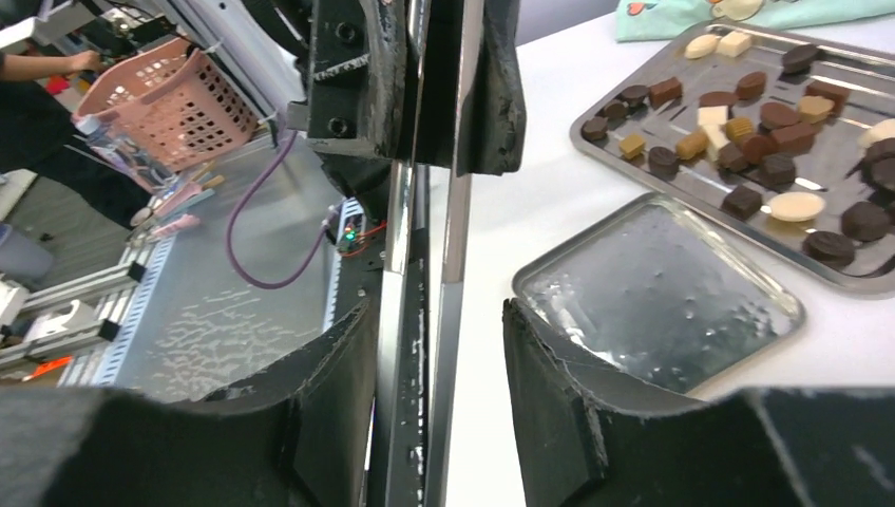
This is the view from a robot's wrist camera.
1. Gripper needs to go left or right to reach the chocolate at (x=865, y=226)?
I'd say right.
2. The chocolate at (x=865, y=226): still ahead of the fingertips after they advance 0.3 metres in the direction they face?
no
